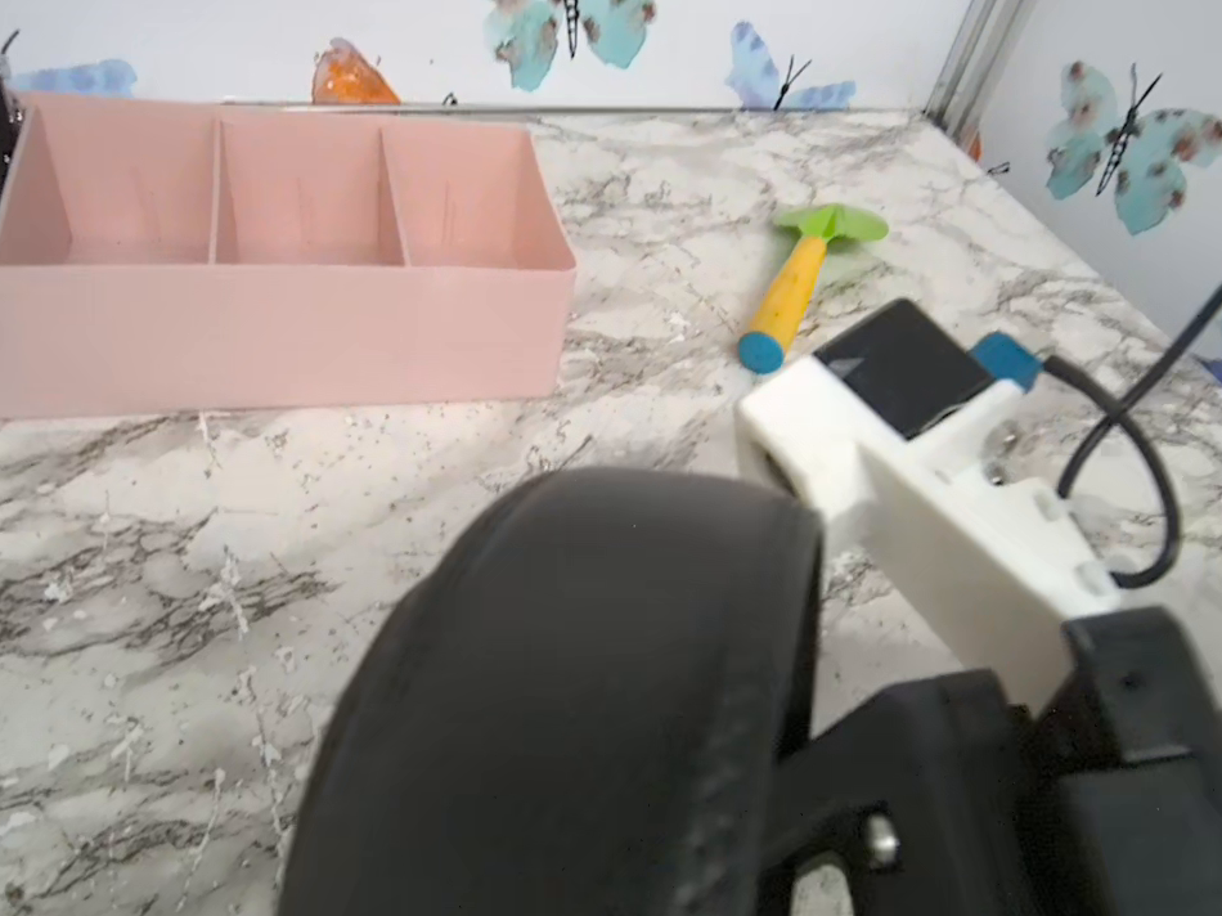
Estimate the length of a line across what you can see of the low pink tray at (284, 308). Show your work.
True span ≈ 13.9 cm
Edges: (142, 101), (154, 412)
Apparent span = sqrt((154 - 142)^2 + (412 - 101)^2) = 311 px
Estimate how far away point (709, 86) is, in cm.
70.1
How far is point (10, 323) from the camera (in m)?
0.31
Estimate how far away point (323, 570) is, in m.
0.33
